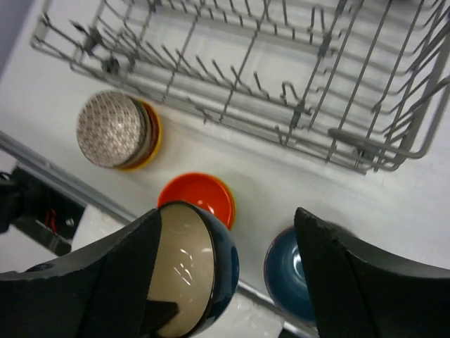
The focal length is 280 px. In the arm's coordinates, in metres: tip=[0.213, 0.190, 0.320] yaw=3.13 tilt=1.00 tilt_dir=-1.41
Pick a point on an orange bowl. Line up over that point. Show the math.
Orange bowl: at (198, 198)
Where the gripper would land: (281, 203)
Offset right in the picture ~ -0.124 m
Offset up in the picture ~ 0.008 m
Picture right, in the arm's axes = (cos(yaw), sin(yaw)) = (cos(3.13), sin(3.13)) = (-1.000, 0.012)
Picture up, in the arm's axes = (-sin(yaw), cos(yaw)) = (-0.012, -1.000)
Move = offset right * picture right + offset up * picture up = -0.124 * (-1.000, 0.012) + 0.008 * (-0.012, -1.000) = (0.124, -0.009) m
New position = tip + move = (0.213, 0.190) + (0.124, -0.009) = (0.337, 0.181) m
Distance to move = sqrt(0.124**2 + (-0.009)**2) = 0.124 m
Lined up before moving (within 0.02 m)? 0.124 >= 0.02, so no
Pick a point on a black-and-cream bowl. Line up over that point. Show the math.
Black-and-cream bowl: at (190, 275)
Where the gripper would land: (281, 203)
Offset right in the picture ~ -0.079 m
Offset up in the picture ~ -0.075 m
Picture right, in the arm's axes = (cos(yaw), sin(yaw)) = (cos(3.13), sin(3.13)) = (-1.000, 0.012)
Picture up, in the arm's axes = (-sin(yaw), cos(yaw)) = (-0.012, -1.000)
Move = offset right * picture right + offset up * picture up = -0.079 * (-1.000, 0.012) + (-0.075) * (-0.012, -1.000) = (0.080, 0.074) m
New position = tip + move = (0.213, 0.190) + (0.080, 0.074) = (0.293, 0.264) m
Distance to move = sqrt(0.080**2 + 0.074**2) = 0.109 m
Lined up before moving (within 0.02 m)? 0.109 >= 0.02, so no
